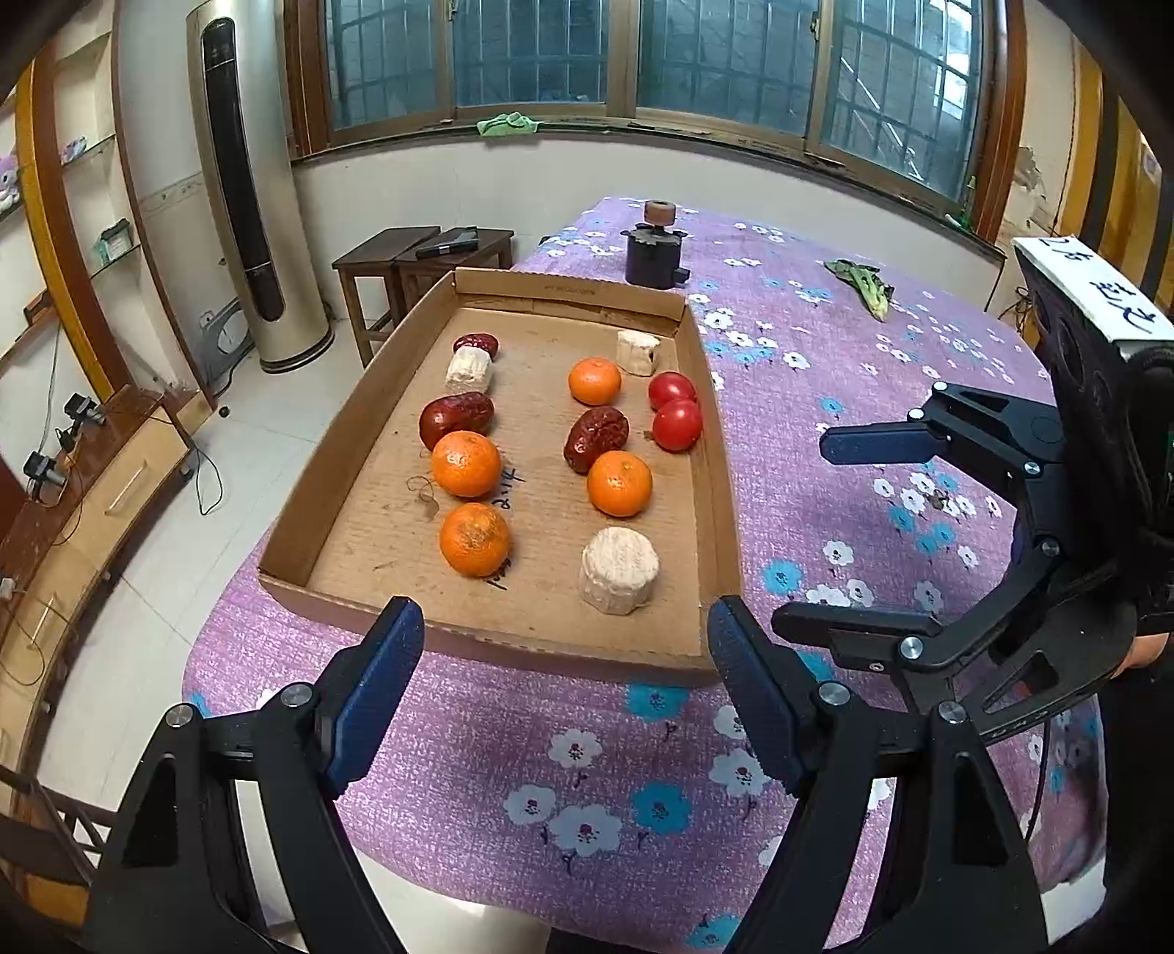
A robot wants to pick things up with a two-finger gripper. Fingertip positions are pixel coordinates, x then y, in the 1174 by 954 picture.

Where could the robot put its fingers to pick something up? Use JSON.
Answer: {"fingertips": [[558, 568], [673, 593]]}

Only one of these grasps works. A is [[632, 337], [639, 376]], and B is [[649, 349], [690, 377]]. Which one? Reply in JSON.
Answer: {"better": "A", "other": "finger_hits_object"}

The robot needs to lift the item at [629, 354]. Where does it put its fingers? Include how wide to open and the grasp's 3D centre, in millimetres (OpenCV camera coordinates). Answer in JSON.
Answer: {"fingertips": [[602, 349], [670, 363]], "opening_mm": 52, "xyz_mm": [53, -94, 326]}

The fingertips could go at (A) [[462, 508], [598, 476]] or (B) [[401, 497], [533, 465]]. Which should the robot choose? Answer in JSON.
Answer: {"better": "B", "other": "finger_hits_object"}

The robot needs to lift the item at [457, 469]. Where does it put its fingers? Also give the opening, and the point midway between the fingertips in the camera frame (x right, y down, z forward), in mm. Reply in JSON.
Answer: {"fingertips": [[416, 489], [520, 472]], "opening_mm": 56, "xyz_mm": [-50, 0, 234]}

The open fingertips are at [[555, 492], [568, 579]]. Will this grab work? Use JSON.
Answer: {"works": false, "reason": "misses"}

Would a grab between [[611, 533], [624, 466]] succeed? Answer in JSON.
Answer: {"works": true}

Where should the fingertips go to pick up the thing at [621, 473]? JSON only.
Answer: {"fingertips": [[566, 489], [669, 506]]}

